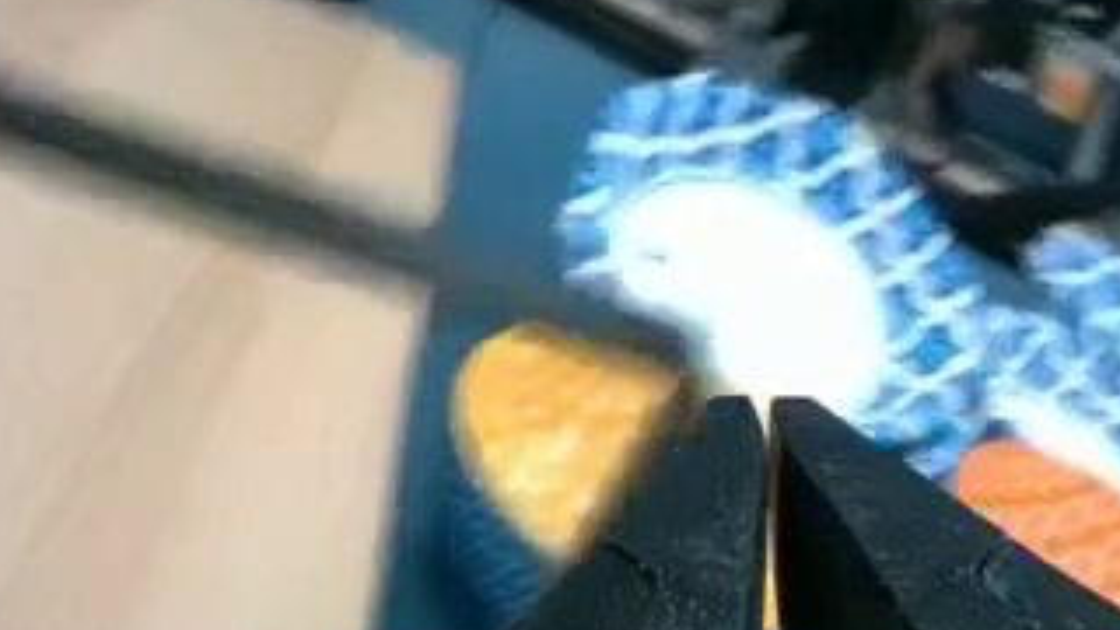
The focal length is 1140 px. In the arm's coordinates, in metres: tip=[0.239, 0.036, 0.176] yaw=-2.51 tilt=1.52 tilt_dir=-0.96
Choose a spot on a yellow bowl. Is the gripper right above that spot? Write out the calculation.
Yellow bowl: at (558, 425)
Where the gripper would land: below the image
Error right in the image ≈ 0.017 m
Error up in the image ≈ 0.210 m
Image right, in the arm's axes = (cos(yaw), sin(yaw)) = (cos(-2.51), sin(-2.51)) = (-0.807, -0.590)
Image up, in the arm's axes = (-sin(yaw), cos(yaw)) = (0.590, -0.807)
Move = error right × image right + error up × image up = 0.017 × (-0.807, -0.590) + 0.210 × (0.590, -0.807) = (0.110, -0.180) m
New position = tip + move = (0.239, 0.036) + (0.110, -0.180) = (0.349, -0.144) m
Length of the move = √(0.110² + (-0.180)²) = 0.211 m
Lined up (within 0.02 m)? 0.211 ≥ 0.02, so no
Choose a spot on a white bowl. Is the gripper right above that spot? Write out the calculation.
White bowl: at (764, 278)
Where the gripper would land: below the image
Error right in the image ≈ 0.092 m
Error up in the image ≈ 0.353 m
Image right, in the arm's axes = (cos(yaw), sin(yaw)) = (cos(-2.51), sin(-2.51)) = (-0.807, -0.590)
Image up, in the arm's axes = (-sin(yaw), cos(yaw)) = (0.590, -0.807)
Move = error right × image right + error up × image up = 0.092 × (-0.807, -0.590) + 0.353 × (0.590, -0.807) = (0.134, -0.339) m
New position = tip + move = (0.239, 0.036) + (0.134, -0.339) = (0.373, -0.303) m
Length of the move = √(0.134² + (-0.339)²) = 0.365 m
Lined up (within 0.02 m)? 0.365 ≥ 0.02, so no
